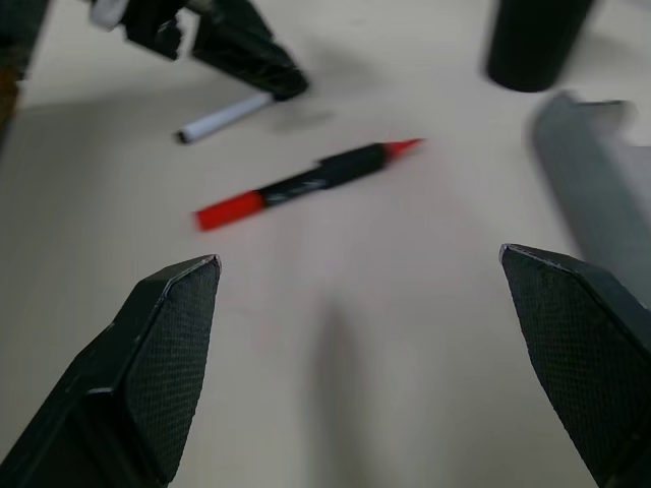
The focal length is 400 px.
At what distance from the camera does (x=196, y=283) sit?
0.279ft

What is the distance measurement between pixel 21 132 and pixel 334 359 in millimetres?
254

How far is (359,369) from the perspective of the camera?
14.9 cm

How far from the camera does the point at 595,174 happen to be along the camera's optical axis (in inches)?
7.29

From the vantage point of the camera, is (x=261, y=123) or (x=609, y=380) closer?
(x=609, y=380)

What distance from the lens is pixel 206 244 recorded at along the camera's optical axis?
0.19 meters

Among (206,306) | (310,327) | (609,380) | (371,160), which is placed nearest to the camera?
(609,380)

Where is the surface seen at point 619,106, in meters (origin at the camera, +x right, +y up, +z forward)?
(0.172, 0.079, 0.229)

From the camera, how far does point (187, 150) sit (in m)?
0.24

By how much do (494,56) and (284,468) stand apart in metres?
0.29

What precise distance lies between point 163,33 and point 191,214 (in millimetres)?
93

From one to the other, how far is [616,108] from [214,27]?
0.747 feet

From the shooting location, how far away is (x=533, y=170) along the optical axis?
23.1 cm

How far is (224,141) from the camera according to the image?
24.5 cm

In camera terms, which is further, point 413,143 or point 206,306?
point 413,143

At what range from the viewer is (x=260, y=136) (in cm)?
24.9

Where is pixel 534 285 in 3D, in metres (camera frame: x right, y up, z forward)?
(0.046, -0.009, 0.086)

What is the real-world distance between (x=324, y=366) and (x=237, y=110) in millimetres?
182

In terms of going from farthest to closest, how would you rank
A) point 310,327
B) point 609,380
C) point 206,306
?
point 310,327 > point 206,306 > point 609,380

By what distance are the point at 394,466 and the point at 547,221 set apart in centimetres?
14.6

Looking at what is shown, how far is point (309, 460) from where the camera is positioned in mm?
129

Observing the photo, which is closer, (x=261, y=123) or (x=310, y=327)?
(x=310, y=327)

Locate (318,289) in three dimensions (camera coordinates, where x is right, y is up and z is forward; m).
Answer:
(-0.001, -0.020, 0.174)
